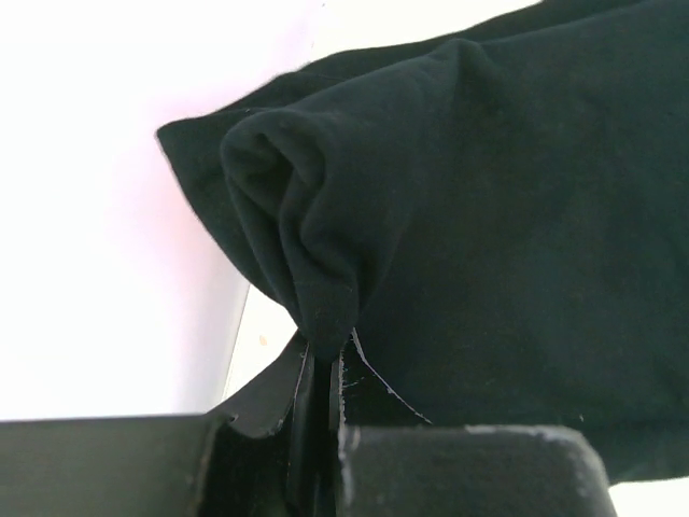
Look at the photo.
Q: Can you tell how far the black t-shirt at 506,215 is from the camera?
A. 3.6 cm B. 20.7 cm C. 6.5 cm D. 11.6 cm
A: B
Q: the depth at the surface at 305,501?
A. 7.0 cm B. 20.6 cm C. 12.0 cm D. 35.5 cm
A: A
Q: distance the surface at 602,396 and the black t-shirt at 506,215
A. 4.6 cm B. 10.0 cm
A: B
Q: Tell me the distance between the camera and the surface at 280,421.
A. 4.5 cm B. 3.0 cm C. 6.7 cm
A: C
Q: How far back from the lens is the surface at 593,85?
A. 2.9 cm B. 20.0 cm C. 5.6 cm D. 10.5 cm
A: B
